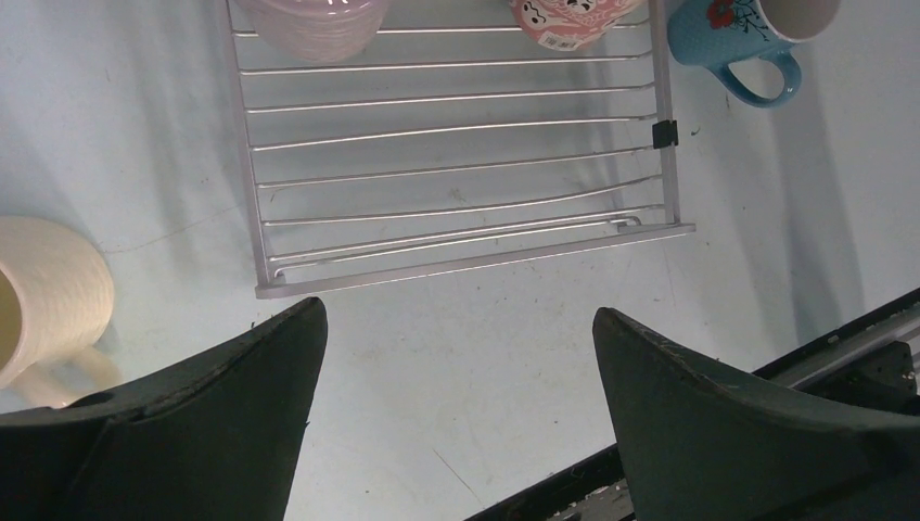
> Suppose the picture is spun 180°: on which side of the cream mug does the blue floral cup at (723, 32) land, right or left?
left
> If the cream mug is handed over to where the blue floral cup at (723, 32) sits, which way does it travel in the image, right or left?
right
